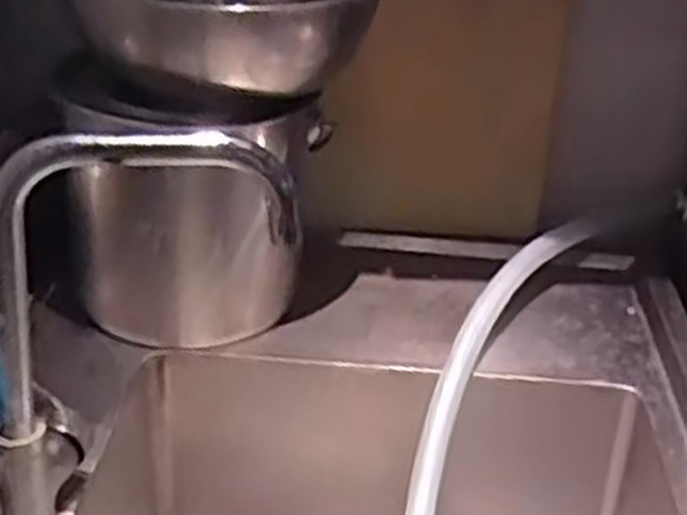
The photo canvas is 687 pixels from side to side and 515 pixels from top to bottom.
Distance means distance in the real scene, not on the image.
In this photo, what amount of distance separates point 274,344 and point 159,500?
0.240 metres

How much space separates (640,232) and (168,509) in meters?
0.661

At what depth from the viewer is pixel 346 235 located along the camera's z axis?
4.089 ft

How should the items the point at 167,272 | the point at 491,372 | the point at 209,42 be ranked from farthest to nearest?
the point at 167,272 > the point at 491,372 > the point at 209,42

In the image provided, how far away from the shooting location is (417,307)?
1124 mm

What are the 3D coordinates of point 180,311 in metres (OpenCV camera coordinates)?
(-0.192, 0.064, 1.168)

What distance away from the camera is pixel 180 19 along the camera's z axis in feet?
2.803

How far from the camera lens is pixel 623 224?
3.928 ft

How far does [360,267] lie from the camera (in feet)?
3.951

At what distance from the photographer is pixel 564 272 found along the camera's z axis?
1196 millimetres

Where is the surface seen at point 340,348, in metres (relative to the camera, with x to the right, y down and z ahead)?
(-0.002, 0.096, 1.025)

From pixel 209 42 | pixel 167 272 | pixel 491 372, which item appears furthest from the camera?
pixel 167 272

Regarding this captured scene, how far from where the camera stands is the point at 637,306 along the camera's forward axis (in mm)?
1116

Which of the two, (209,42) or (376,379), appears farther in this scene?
(376,379)

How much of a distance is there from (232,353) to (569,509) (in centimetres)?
42.5

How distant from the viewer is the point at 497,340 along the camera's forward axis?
1028 mm

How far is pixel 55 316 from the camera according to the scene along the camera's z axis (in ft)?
3.472

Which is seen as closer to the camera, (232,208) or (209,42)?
(209,42)

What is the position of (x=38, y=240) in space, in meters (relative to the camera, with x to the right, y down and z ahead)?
(-0.333, -0.019, 1.093)

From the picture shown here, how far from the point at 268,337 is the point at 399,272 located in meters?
0.229

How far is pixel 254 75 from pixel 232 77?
0.076ft

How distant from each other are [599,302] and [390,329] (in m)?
0.265
